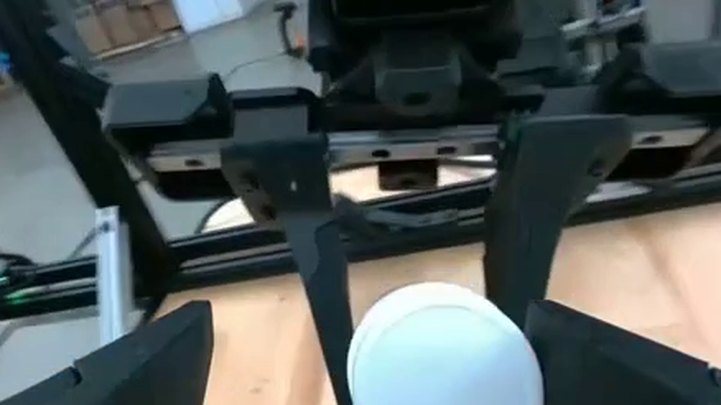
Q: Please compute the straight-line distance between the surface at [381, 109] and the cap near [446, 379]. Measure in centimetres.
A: approx 8.8 cm
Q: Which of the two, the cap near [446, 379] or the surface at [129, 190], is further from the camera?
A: The surface at [129, 190] lies farther out.
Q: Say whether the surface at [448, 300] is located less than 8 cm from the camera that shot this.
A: no
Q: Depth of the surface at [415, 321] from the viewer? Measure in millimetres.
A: Estimated at 101 mm.
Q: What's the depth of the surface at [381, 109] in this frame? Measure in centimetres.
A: I'd estimate 16.2 cm.
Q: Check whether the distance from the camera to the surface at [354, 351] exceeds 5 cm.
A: yes
